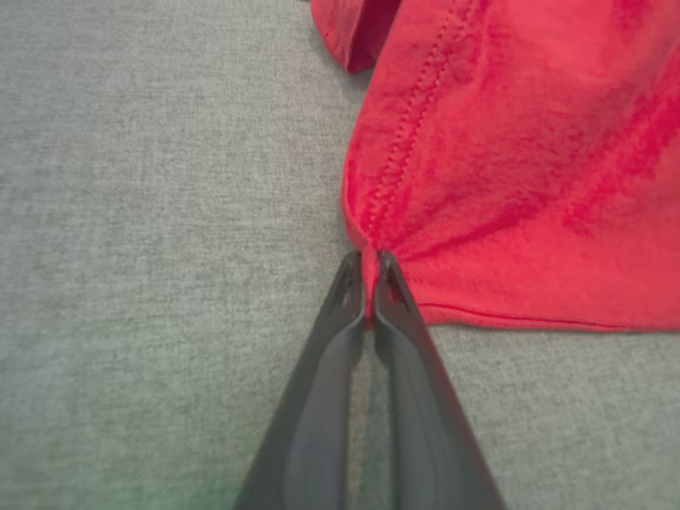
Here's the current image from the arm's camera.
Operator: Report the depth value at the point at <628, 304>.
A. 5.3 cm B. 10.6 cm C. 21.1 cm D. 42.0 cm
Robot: B.
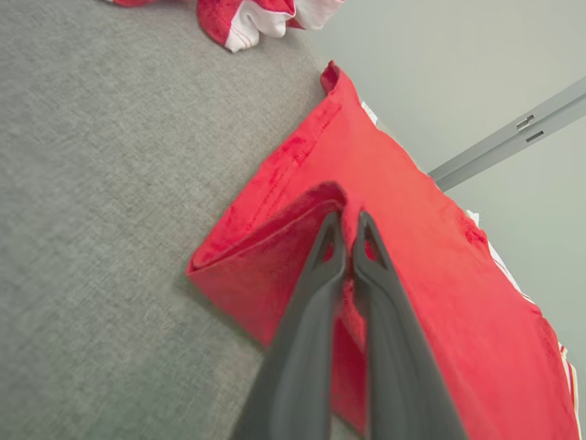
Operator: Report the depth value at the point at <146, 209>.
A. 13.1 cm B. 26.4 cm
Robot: A.
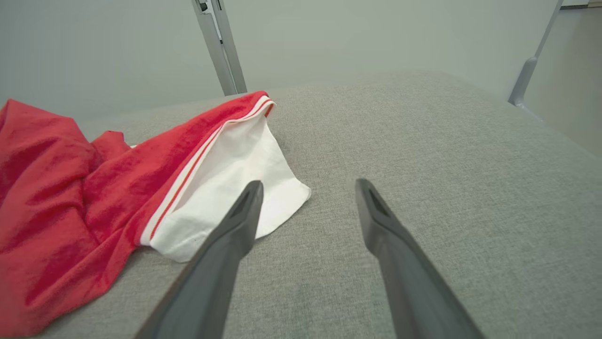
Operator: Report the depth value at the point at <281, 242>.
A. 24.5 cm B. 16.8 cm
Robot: B.
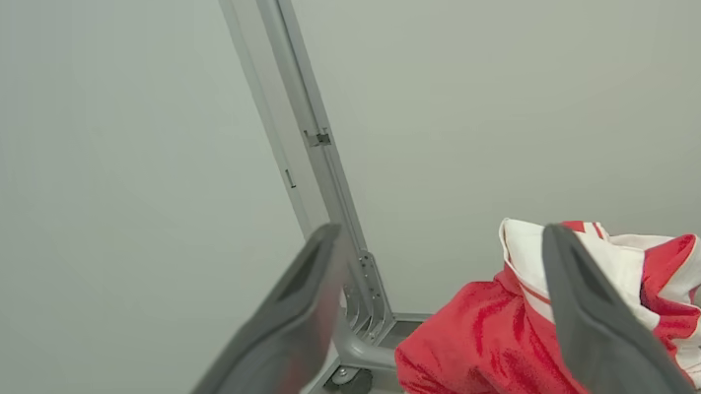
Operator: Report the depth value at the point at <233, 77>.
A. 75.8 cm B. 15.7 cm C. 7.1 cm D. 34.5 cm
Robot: A.
